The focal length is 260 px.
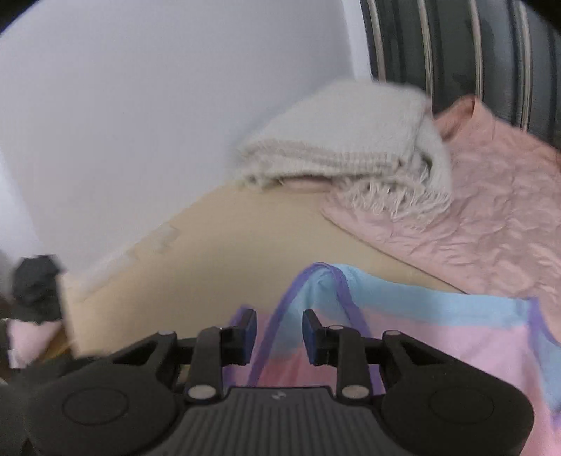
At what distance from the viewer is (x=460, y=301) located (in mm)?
185

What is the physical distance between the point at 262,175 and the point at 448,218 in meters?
0.272

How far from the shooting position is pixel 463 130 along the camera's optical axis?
1.437 ft

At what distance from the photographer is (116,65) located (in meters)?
0.239

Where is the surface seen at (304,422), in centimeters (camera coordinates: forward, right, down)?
(4.7, 0.5, 3.5)

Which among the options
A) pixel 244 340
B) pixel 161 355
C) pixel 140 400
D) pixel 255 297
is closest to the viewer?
pixel 140 400

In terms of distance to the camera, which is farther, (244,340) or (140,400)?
(244,340)

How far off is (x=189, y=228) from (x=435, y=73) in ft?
2.212

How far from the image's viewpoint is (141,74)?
27.4 centimetres

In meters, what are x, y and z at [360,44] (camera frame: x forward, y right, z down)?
(0.572, 0.247, -0.636)

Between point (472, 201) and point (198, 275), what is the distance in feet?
1.193

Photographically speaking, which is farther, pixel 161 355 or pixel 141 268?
pixel 141 268

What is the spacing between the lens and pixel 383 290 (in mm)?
214

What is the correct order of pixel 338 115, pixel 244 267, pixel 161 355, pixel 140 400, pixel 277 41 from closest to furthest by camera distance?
pixel 140 400 < pixel 161 355 < pixel 244 267 < pixel 338 115 < pixel 277 41

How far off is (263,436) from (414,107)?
1.392ft

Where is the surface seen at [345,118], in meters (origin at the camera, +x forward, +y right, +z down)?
(0.340, 0.097, -0.200)

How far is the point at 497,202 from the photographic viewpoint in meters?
0.269

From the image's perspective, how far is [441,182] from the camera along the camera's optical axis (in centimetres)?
26.4

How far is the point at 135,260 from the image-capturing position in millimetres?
326

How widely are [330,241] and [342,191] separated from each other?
89 mm

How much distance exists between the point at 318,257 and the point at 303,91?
466 millimetres

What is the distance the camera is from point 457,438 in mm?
33

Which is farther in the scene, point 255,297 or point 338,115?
point 338,115
